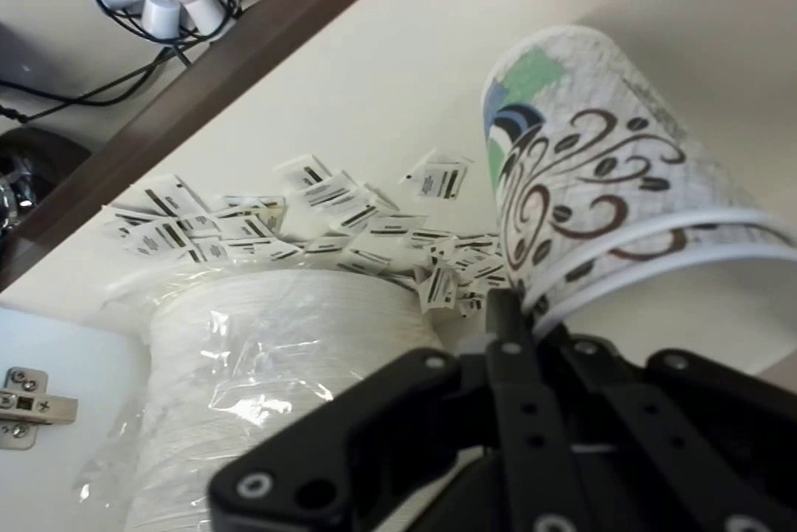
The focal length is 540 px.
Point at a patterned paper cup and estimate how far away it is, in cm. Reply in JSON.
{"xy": [654, 263], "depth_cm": 12.7}
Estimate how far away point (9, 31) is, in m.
0.900
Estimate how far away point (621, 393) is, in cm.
10.2
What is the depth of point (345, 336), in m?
0.347
